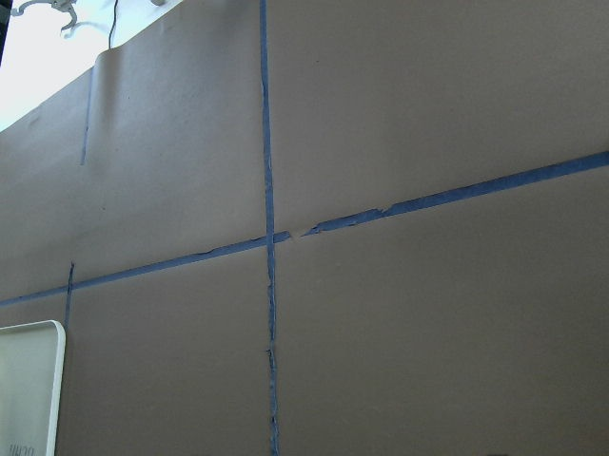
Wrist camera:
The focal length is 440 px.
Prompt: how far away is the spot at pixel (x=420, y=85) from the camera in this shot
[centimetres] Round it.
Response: 40 cm.

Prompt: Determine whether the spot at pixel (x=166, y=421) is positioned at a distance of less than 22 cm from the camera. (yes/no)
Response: No.

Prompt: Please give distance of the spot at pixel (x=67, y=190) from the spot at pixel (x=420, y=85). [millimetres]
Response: 622 mm.

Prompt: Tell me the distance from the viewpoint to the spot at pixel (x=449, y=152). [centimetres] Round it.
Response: 37 cm.

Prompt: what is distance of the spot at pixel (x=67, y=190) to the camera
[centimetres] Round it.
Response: 75 cm.

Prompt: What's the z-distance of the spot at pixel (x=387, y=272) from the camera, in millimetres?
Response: 376 mm.

